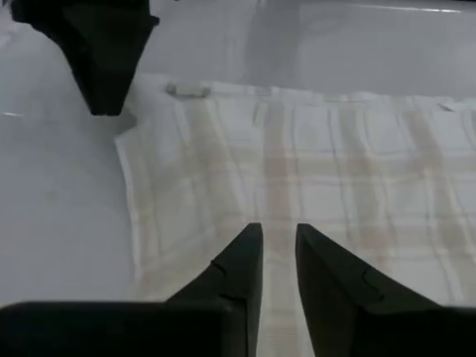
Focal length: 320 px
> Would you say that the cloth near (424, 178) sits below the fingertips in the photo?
Nope.
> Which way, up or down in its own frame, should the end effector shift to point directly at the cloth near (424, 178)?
Down.
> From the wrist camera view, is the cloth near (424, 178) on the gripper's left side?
Nope.
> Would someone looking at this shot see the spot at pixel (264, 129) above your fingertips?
Yep.
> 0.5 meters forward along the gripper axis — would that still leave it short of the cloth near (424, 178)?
Nope.
